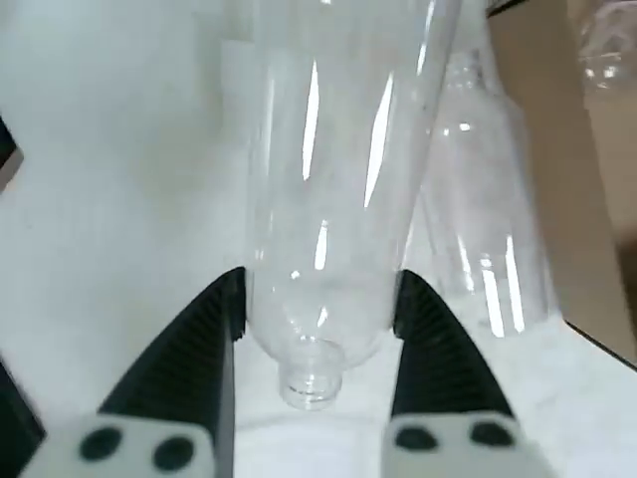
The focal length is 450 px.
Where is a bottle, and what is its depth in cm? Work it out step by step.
Location: (490, 263)
Endpoints: (425, 205), (527, 185)
Size in pixels = √((527 − 425)² + (205 − 185)²) = 104 px
Actual size ≈ 4.6 cm
Distance from the camera = focal length × actual size ÷ size in pixels = 450 × 4.6 ÷ 104 = 19.9 cm
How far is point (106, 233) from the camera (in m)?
0.190
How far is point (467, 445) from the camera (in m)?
0.073
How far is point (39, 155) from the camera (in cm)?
17.9
